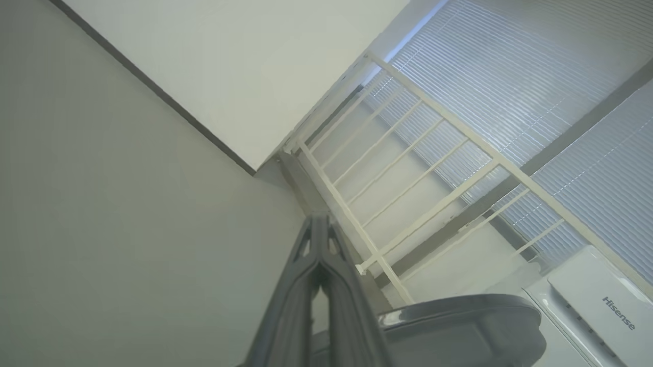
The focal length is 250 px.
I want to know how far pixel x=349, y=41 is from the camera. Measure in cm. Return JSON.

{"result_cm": 101.9}

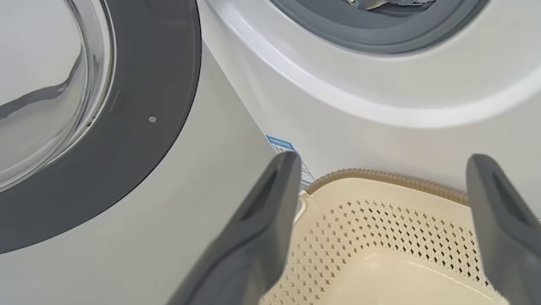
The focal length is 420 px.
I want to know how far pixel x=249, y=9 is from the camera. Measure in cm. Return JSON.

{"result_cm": 49.2}

